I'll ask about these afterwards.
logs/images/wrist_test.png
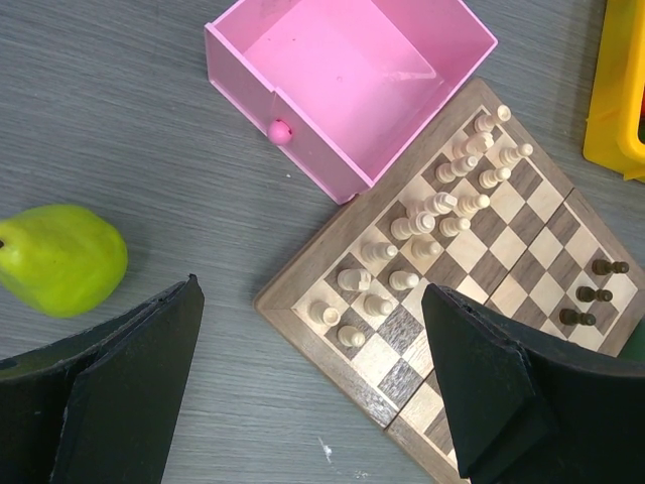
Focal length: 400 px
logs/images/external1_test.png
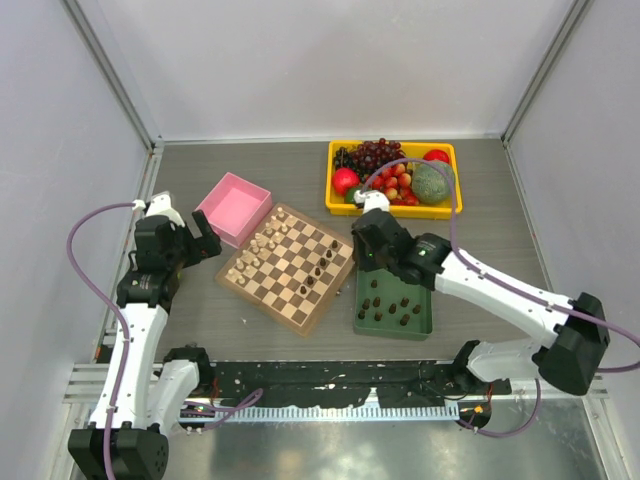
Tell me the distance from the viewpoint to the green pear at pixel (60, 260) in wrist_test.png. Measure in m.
0.217 m
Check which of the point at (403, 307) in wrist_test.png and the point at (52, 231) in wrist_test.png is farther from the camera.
the point at (403, 307) in wrist_test.png
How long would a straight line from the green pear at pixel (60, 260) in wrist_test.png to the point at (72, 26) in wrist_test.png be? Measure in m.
0.194 m
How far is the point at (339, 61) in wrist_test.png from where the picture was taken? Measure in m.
0.346 m
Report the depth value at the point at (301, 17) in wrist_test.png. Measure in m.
0.340 m
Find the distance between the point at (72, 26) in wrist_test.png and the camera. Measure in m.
0.295 m
